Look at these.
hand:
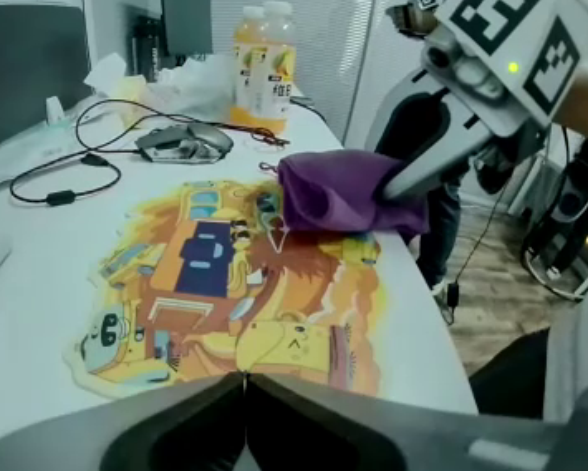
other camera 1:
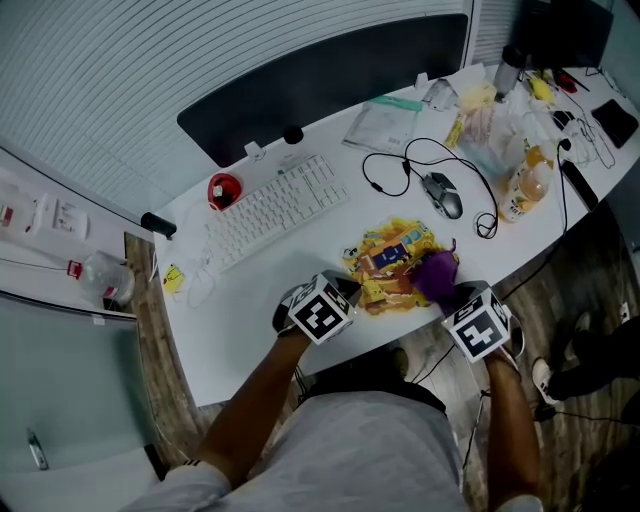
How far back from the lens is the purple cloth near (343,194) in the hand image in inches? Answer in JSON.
{"estimate_in": 7.8}
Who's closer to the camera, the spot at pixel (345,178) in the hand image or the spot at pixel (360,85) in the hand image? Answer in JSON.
{"estimate": "spot at pixel (345,178) in the hand image"}
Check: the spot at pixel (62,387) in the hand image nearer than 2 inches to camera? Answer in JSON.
{"estimate": false}
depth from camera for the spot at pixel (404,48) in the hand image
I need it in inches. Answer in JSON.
{"estimate_in": 60.4}
